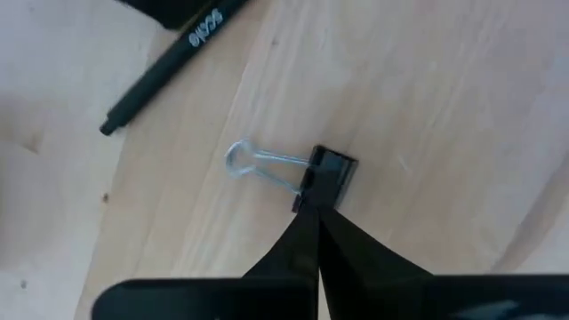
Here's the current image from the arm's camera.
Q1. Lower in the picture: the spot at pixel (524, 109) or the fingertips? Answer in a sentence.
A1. In the picture, the fingertips appear lower than the spot at pixel (524, 109).

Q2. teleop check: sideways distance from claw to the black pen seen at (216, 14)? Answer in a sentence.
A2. I need to move sideways to line up with the black pen seen at (216, 14), and the move is 1.6 in left.

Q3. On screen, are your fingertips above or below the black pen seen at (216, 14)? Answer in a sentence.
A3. The fingertips appear below the black pen seen at (216, 14) in the shot.

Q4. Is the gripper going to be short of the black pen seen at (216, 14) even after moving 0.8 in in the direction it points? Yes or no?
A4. Yes.

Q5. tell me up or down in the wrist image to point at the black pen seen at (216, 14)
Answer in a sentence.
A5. In image space, the end effector points at the black pen seen at (216, 14) after moving up.

